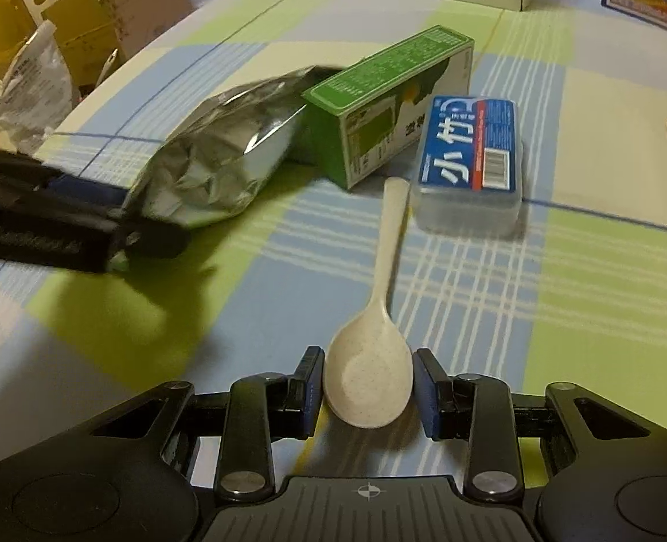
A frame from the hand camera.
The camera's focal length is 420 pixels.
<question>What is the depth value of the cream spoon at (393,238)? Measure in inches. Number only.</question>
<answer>8.7</answer>
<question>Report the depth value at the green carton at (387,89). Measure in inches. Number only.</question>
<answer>8.4</answer>
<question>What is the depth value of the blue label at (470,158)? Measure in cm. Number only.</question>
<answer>20.4</answer>
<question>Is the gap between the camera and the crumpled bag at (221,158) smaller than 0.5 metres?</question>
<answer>Yes</answer>
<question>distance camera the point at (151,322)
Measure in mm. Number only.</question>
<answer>216</answer>
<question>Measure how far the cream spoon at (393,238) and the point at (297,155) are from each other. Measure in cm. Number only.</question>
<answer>9.3</answer>
